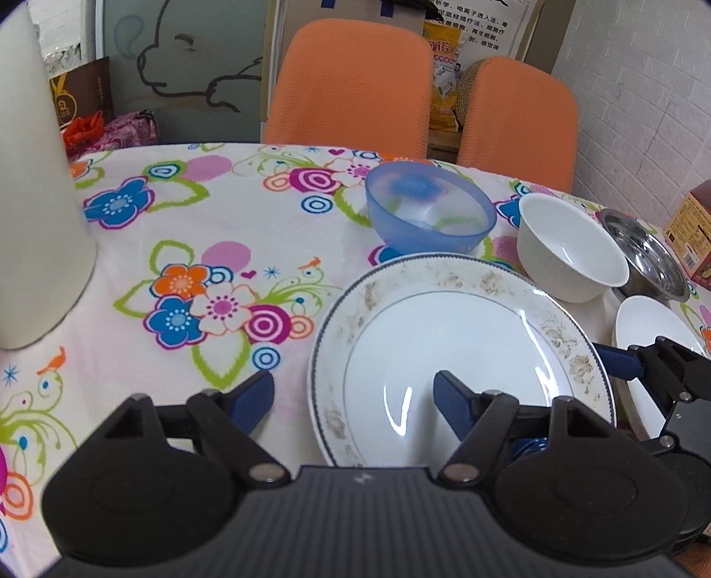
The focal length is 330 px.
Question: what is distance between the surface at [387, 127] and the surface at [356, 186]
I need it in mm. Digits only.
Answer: 490

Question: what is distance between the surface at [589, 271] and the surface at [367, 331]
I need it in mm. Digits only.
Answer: 238

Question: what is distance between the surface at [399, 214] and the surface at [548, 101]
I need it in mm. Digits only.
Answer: 795

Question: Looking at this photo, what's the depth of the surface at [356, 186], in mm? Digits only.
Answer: 312

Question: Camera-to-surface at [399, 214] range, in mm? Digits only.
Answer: 287

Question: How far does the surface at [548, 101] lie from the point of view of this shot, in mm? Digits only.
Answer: 709

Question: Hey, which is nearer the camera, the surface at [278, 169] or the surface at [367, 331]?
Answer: surface at [367, 331]

